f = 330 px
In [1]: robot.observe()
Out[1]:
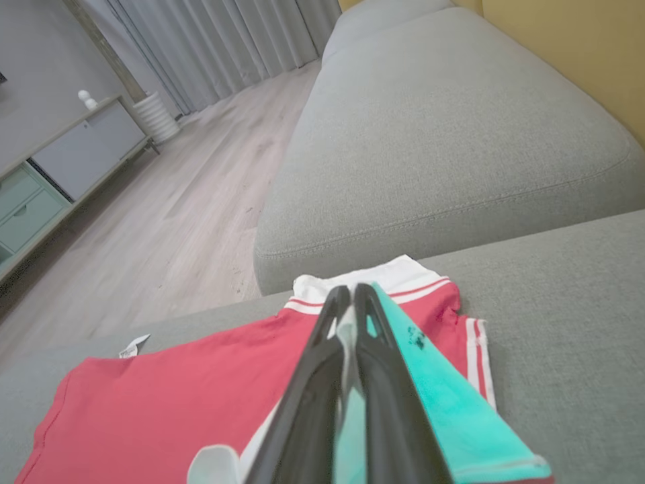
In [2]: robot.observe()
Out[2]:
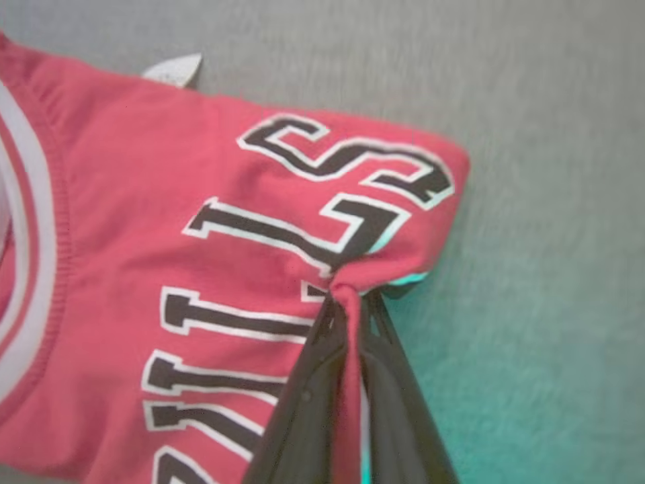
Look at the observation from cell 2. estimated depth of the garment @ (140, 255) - 0.13m
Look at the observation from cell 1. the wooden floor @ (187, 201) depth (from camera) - 1.81m
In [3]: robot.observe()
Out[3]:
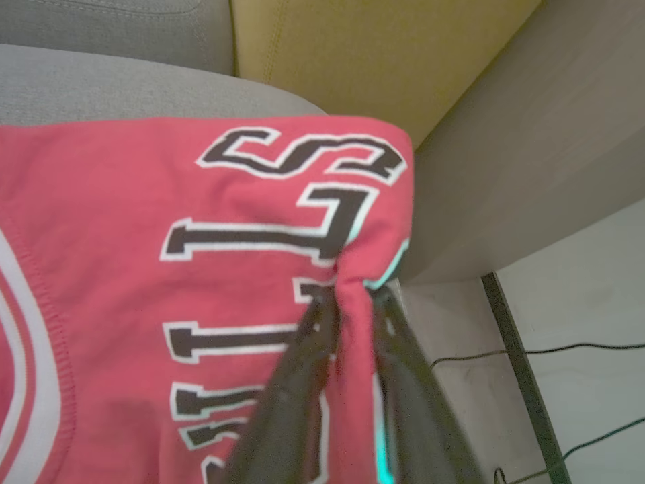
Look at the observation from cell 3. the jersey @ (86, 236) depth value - 0.14m
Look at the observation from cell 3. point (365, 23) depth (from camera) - 0.35m
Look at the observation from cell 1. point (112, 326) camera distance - 1.19m
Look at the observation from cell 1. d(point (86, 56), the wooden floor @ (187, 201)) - 2.02m
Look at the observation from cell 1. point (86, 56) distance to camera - 2.83m
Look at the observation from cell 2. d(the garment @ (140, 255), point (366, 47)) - 0.13m
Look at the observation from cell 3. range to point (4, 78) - 0.25m
